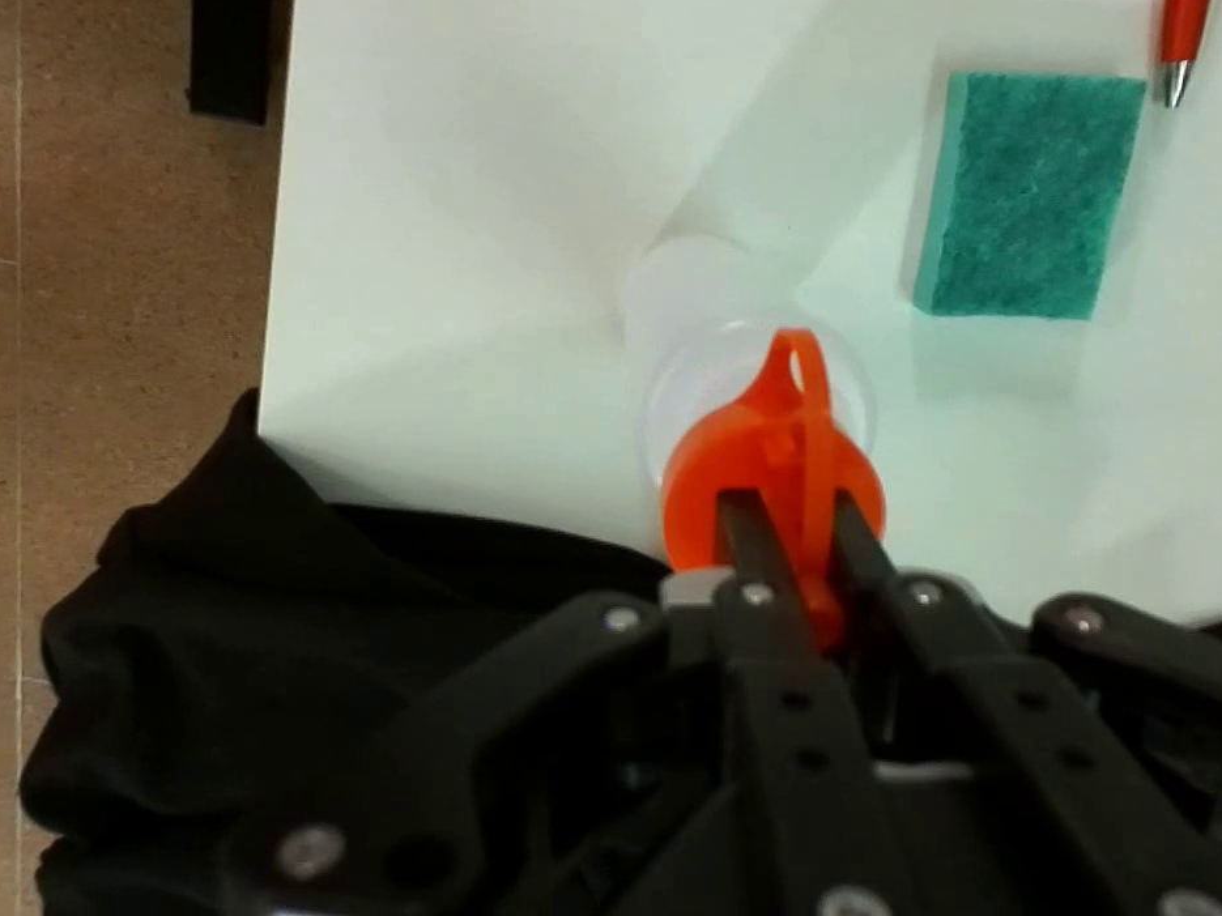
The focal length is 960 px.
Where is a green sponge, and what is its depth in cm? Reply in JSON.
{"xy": [1038, 130], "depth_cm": 32.4}
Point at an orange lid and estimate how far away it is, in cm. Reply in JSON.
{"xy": [771, 447], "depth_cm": 16.5}
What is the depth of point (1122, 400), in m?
0.372
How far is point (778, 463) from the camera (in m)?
0.164
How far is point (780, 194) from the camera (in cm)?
34.2
